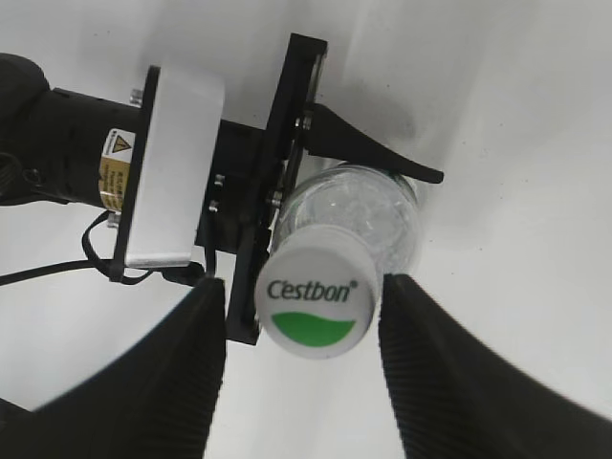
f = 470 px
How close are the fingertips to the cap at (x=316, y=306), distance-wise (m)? Around 0.007 meters to the cap at (x=316, y=306).
